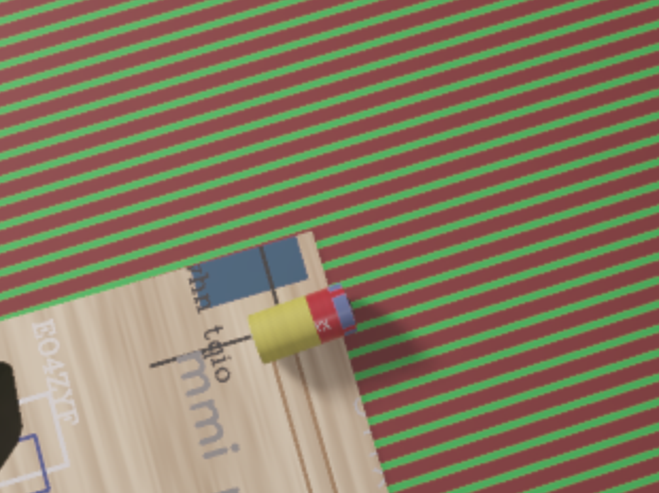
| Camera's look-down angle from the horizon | 87° |
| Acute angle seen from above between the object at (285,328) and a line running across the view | 20° |
